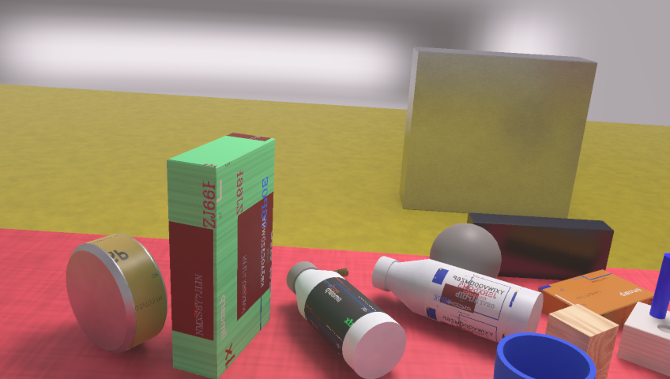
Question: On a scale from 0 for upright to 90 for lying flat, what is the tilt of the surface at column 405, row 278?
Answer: 30 deg.

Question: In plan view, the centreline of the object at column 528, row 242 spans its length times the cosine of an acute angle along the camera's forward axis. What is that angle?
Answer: 90 deg.

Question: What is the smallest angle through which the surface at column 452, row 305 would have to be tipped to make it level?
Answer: 81 deg.

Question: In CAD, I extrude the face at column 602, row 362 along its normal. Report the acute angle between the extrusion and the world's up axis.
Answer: 90 deg.

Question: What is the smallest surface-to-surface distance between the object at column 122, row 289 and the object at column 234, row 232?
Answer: 1.2 cm.

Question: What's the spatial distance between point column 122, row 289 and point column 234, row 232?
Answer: 8.6 cm.

